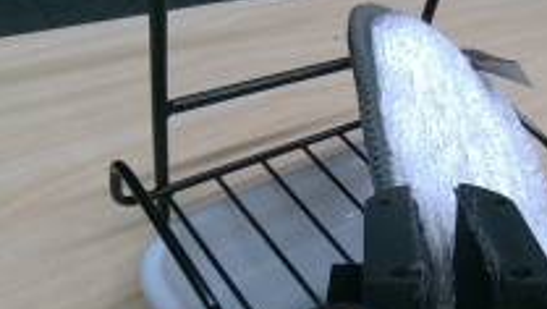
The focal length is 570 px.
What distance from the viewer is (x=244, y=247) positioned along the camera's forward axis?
8.10 inches

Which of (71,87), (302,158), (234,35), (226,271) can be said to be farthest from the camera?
(234,35)

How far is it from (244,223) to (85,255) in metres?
0.054

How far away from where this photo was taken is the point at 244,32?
32.3cm

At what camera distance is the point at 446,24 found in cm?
36.6

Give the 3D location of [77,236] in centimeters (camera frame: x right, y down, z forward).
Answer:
(-6.7, 2.9, 21.3)

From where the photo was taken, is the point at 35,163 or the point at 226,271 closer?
the point at 226,271

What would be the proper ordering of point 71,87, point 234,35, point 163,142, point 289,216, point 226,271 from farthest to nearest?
1. point 234,35
2. point 71,87
3. point 289,216
4. point 226,271
5. point 163,142

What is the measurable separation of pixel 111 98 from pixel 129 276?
95 mm

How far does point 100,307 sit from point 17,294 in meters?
0.025

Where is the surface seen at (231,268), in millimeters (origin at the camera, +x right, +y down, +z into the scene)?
(-14, 39, 199)

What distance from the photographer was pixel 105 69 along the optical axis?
284mm

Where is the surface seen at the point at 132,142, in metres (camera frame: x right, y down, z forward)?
(-0.056, -0.004, 0.251)

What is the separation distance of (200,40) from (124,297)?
156 mm

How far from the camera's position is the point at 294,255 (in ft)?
0.678

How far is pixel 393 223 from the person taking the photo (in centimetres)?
8.8

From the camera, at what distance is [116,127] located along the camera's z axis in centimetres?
25.7

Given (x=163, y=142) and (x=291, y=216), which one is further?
(x=291, y=216)

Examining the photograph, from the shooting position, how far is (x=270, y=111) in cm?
27.5

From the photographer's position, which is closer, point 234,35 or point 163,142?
point 163,142

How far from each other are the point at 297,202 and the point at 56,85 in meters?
0.123

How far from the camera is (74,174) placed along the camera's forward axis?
23.5 cm

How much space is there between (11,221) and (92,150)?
0.043 metres
